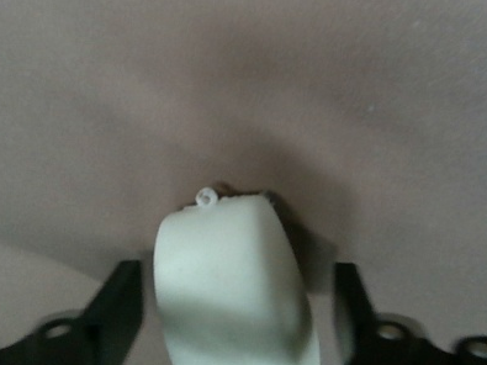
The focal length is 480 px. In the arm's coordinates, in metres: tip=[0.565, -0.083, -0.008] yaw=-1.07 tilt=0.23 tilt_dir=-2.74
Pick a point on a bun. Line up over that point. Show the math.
Bun: at (232, 315)
Where the gripper would land: (236, 300)
Gap right in the picture: about 0.003 m
Gap up in the picture: about 0.028 m (measured parallel to the ground, though from here the point appears below the landing spot)
Picture right, in the arm's axes = (cos(yaw), sin(yaw)) = (cos(-1.07), sin(-1.07)) = (0.480, -0.877)
Picture up, in the arm's axes = (-sin(yaw), cos(yaw)) = (0.877, 0.480)
Move = gap right * picture right + gap up * picture up = 0.003 * (0.480, -0.877) + 0.028 * (0.877, 0.480) = (0.026, 0.011) m
New position = tip + move = (0.565, -0.083) + (0.026, 0.011) = (0.591, -0.072) m
Length of the move = sqrt(0.026^2 + 0.011^2) = 0.028 m
Lined up before the move (within 0.02 m)? 0.028 >= 0.02, so no
